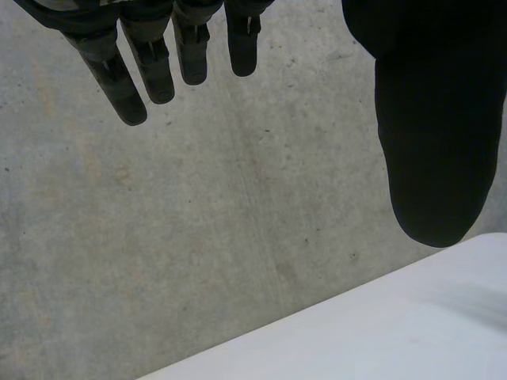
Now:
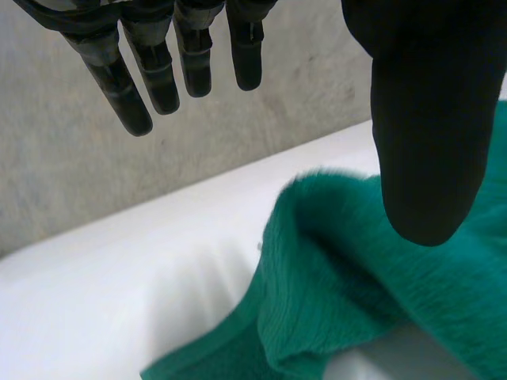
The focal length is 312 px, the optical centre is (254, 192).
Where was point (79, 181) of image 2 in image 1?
[104, 347]
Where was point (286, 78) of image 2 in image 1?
[296, 247]
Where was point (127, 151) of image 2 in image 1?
[151, 318]
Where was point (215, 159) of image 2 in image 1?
[231, 322]
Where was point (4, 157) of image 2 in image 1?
[42, 327]
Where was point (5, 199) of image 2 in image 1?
[33, 367]
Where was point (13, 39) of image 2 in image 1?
[73, 228]
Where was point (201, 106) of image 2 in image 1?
[221, 275]
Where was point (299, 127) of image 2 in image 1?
[308, 289]
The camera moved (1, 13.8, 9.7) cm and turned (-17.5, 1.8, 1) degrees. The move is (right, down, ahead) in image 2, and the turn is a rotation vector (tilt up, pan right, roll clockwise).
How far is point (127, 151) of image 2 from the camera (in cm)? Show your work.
Same point in image 1: (151, 318)
Lens distortion: small
With the camera's turn undone = (151, 318) rotated by (17.5, -1.8, -1) degrees = (149, 219)
Shift in y = 219 - 151 = 68 px
Pixels from centre = 219 - 192 = 27 px
Depth = (focal length * move down - pixels from centre * move ahead) / shift = (312 * 13.8 - 27 * 9.7) / 68 = (4305.6 - 261.9) / 68 = 4043.7 / 68 = 59.5 cm
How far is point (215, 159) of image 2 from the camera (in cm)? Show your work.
Same point in image 1: (231, 322)
Lens distortion: small
With the camera's turn undone = (231, 322) rotated by (17.5, -1.8, -1) degrees = (224, 221)
Shift in y = 221 - 159 = 62 px
Pixels from centre = 221 - 192 = 29 px
Depth = (focal length * move down - pixels from centre * move ahead) / shift = (312 * 13.8 - 29 * 9.7) / 62 = (4305.6 - 281.3) / 62 = 4024.3 / 62 = 64.9 cm
